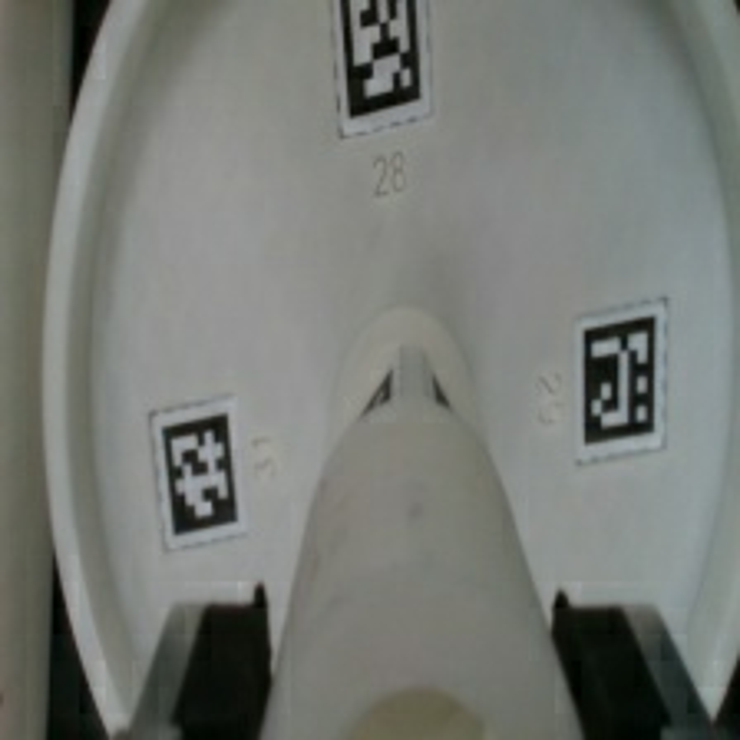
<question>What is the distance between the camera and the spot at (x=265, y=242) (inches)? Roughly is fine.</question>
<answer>Roughly 6 in.</answer>
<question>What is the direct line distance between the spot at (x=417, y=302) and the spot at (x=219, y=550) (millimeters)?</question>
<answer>That's roughly 76 mm.</answer>
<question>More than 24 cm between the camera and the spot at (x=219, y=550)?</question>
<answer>no</answer>
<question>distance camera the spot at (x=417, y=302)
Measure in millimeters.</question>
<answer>The spot at (x=417, y=302) sits about 152 mm away.</answer>
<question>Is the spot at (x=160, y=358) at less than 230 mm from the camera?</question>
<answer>yes</answer>
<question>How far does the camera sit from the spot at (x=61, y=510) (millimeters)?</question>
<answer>Approximately 150 mm.</answer>
